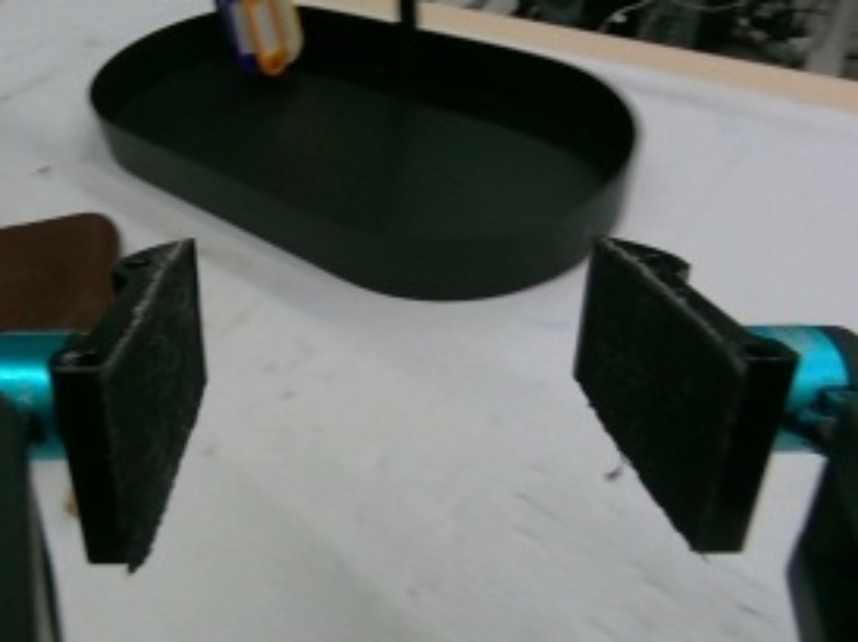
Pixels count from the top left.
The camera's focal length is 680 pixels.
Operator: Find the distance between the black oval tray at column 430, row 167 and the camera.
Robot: The black oval tray at column 430, row 167 sits about 32.4 cm away.
